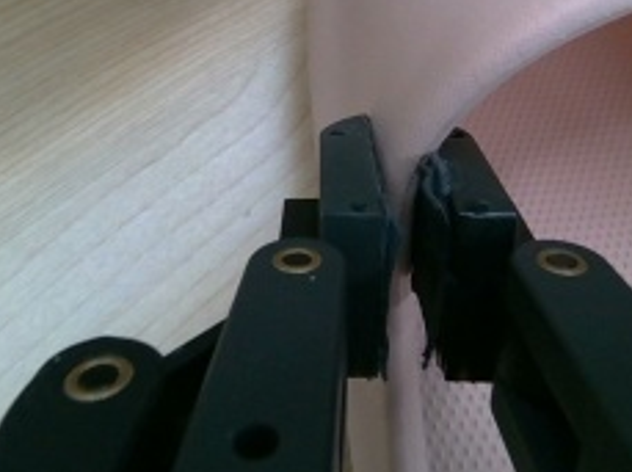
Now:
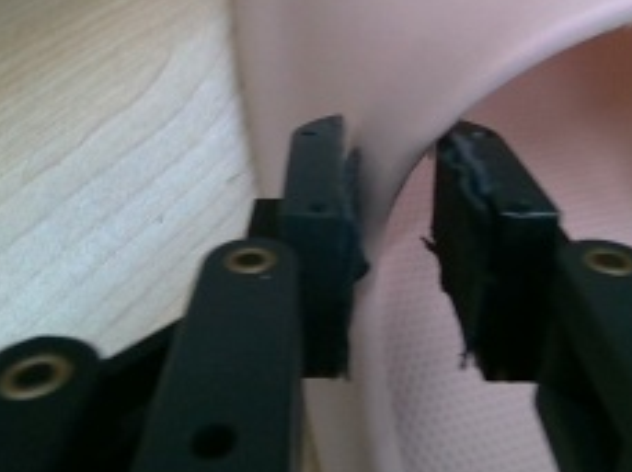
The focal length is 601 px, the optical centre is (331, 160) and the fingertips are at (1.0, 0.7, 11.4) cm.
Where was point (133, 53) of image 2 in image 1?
[226, 64]
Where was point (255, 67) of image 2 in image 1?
[319, 73]
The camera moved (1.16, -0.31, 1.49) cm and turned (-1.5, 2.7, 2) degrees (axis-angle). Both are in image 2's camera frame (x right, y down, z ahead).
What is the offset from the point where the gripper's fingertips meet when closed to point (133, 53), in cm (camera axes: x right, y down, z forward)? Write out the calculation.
In image 1: (226, 64)
Lens distortion: small
Corrected for the turn = (226, 64) rotated by (1.5, -2.7, -2) degrees = (192, 51)
Disparity in x = 192 - 133 = 59 px
Pixels from centre = 192 - 331 = -139 px
Depth = (focal length * move right - pixels from centre * move ahead) / disparity = (601 * 1.16 - (-139) * 1.49) / 59 = (697.16 - (-207.11)) / 59 = 904.27 / 59 = 15.3 cm
Right of the camera = (x - centre x) * depth / focal length = (133 - 331) * 15.3 / 601 = -5.0 cm
Down from the camera = (y - centre y) * depth / focal length = (53 - 160) * 15.3 / 601 = -2.7 cm
From the fingertips = (right, down, depth) - fingertips = (-5.0, -2.7, 15.3) - (1.0, 0.7, 11.4) = (-6.0, -3.4, 3.9) cm
Between the fingers? no
